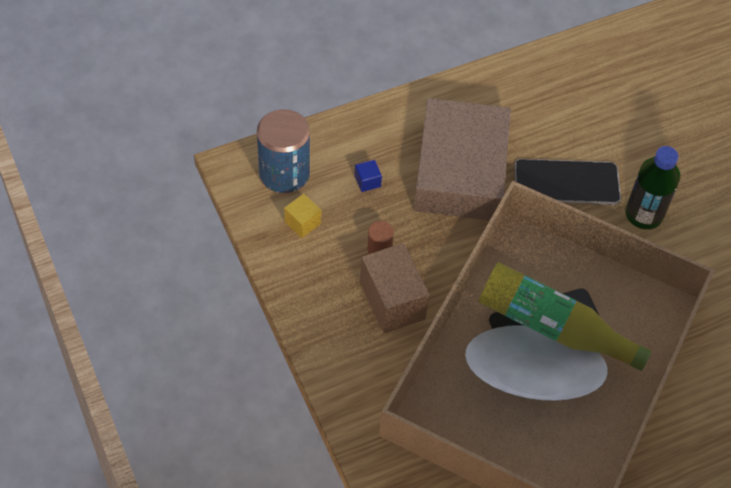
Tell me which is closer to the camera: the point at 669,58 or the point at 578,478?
the point at 578,478

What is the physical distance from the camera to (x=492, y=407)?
5.746ft

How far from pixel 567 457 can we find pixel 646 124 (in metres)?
0.566

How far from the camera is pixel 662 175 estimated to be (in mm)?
1815

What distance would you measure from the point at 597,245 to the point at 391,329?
31.9cm

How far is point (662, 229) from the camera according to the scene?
1.912m

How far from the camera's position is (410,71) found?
3.234 meters

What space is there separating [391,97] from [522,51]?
22.7cm

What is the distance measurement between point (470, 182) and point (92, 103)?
4.996 feet

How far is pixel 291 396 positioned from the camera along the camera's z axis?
2.766 m

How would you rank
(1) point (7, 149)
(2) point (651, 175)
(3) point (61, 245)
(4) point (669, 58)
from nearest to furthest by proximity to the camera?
1. (1) point (7, 149)
2. (2) point (651, 175)
3. (4) point (669, 58)
4. (3) point (61, 245)

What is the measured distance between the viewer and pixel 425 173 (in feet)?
6.158

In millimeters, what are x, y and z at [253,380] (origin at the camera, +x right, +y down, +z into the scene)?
(-235, 286, 2782)

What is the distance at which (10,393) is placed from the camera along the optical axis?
274.6 centimetres

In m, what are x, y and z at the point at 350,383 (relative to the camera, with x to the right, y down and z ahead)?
(-0.020, 0.186, 1.765)

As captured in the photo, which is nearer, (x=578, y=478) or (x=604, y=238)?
(x=578, y=478)

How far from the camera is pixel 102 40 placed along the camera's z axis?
127.91 inches
